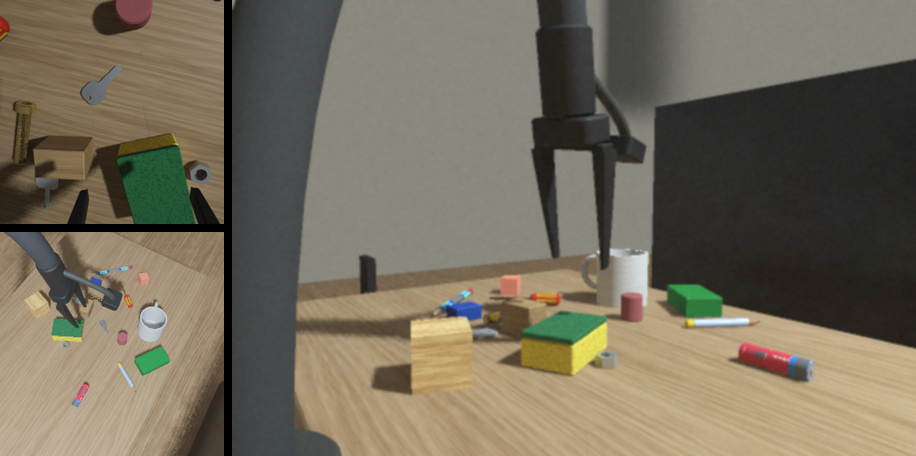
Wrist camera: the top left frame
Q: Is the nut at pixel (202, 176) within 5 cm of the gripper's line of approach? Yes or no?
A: No.
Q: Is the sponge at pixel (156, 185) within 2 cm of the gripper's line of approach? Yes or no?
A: No.
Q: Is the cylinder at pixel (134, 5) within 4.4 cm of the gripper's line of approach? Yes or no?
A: No.
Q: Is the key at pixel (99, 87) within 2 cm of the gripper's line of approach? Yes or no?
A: No.
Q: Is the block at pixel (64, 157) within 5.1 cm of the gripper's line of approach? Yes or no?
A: No.
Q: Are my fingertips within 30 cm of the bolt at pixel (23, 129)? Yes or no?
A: Yes.
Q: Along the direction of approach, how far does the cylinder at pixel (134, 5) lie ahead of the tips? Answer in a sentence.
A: Counting only the direction the gripper points, the cylinder at pixel (134, 5) is ahead of the jaw tips by 8.1 cm.
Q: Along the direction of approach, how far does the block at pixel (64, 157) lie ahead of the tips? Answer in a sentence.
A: The approach-axis offset between the TCP and the block at pixel (64, 157) is 5.5 cm.
